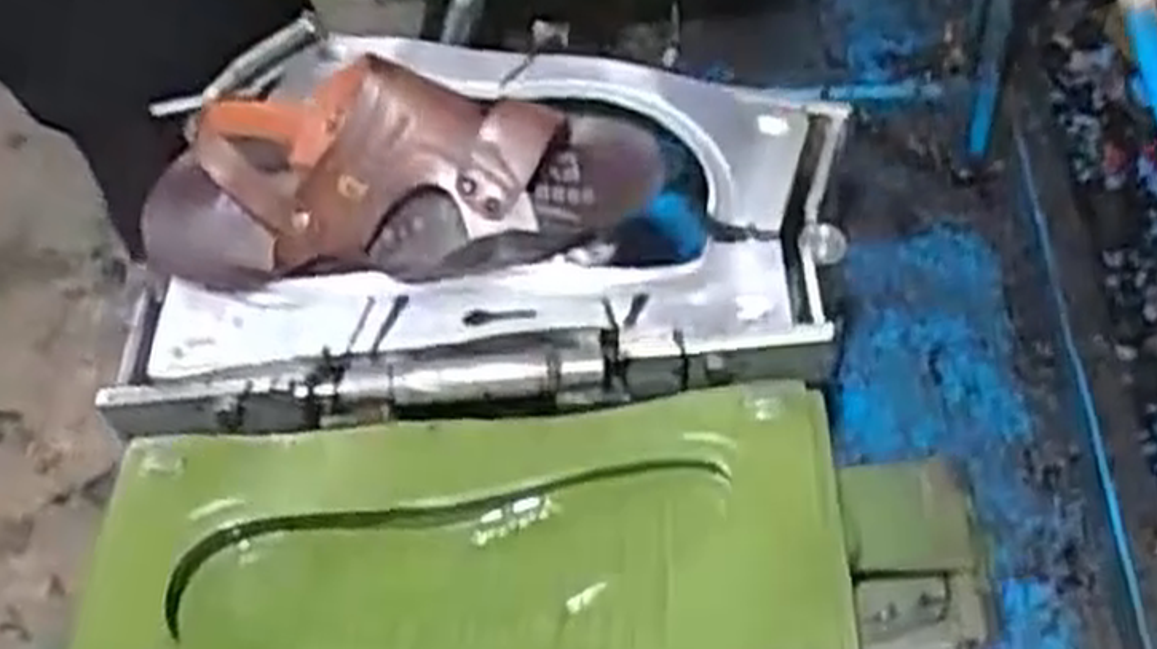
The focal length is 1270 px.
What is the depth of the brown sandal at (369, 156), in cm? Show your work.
Edges: (148, 196), (666, 166)
True size ≈ 30.3 cm
Apparent size = √((666 − 148)² + (196 − 166)²) = 519 px
Distance from the camera = focal length × true size / apparent size = 1270 × 30.3 / 519 = 74.1 cm
